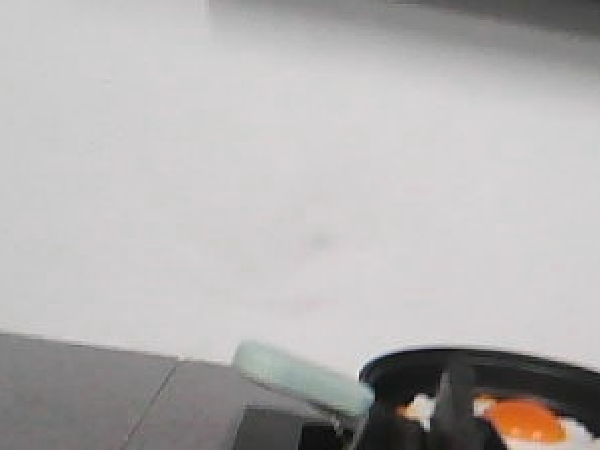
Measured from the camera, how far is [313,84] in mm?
729

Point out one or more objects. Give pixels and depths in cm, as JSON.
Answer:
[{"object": "fried egg", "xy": [542, 432], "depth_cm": 46.8}]

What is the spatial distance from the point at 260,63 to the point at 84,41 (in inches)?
4.80

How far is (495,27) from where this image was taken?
2.341 ft

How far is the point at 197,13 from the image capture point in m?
0.724

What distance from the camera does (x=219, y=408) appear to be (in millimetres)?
677

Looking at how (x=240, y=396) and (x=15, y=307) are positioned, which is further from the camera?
(x=15, y=307)

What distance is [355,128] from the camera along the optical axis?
0.734 m

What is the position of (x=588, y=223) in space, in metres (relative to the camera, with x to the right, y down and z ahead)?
(0.219, -0.001, 0.737)

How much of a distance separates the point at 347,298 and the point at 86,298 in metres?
0.194

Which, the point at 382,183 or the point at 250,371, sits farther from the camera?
the point at 382,183

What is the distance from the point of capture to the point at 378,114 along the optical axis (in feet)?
2.398

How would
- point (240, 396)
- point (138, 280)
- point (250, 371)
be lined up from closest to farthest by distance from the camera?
point (250, 371) < point (240, 396) < point (138, 280)

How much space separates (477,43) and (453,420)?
62.2 centimetres

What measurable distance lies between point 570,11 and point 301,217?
249 millimetres

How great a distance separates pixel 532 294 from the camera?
0.749 meters

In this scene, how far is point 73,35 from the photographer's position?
73.2 centimetres

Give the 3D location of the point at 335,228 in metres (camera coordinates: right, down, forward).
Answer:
(0.027, 0.002, 0.749)
